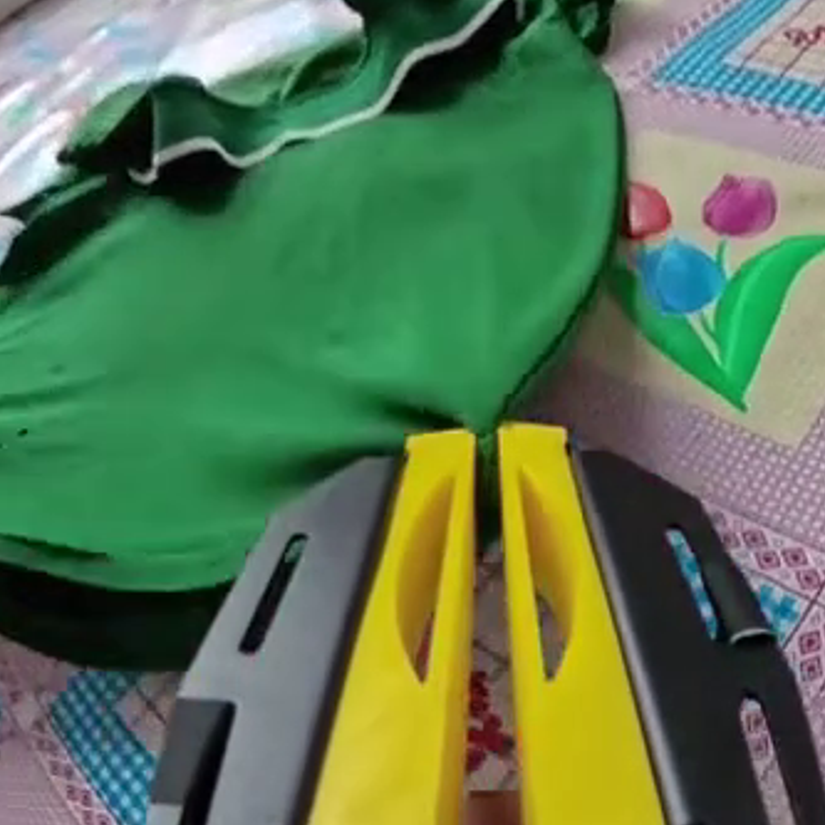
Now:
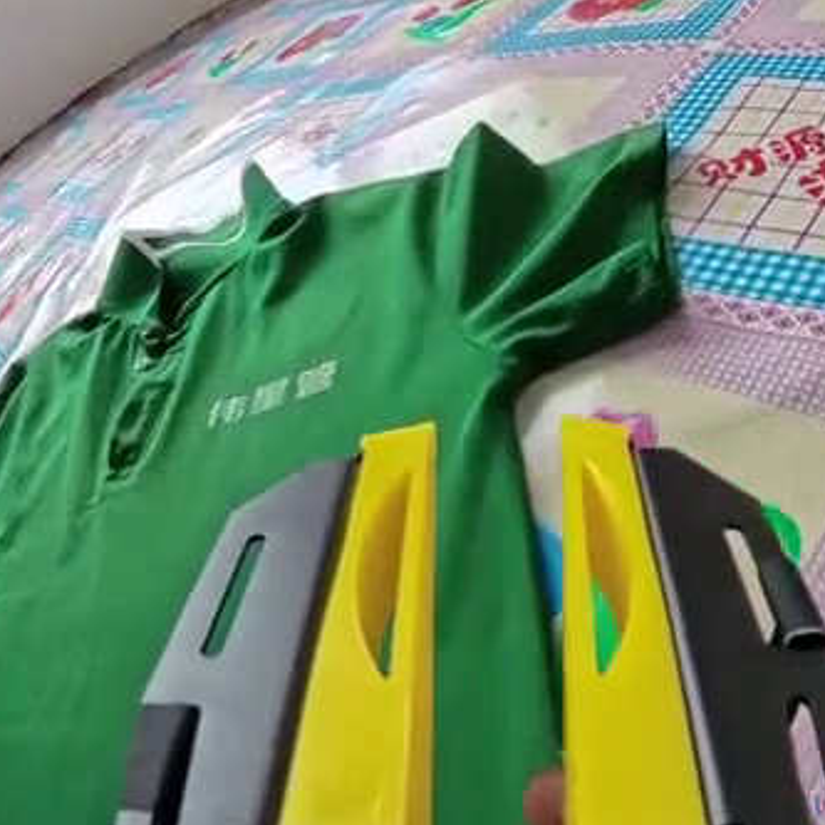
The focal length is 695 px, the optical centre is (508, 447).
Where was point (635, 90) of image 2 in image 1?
out of view
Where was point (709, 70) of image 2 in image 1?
out of view
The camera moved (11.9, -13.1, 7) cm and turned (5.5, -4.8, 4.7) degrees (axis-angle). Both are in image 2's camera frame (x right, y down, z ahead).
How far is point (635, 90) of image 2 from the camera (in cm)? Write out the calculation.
Same point in image 1: out of view, so can't triangulate
Depth ≈ 55.2 cm
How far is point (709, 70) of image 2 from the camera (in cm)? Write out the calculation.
Same point in image 1: out of view, so can't triangulate
Depth ≈ 53.0 cm
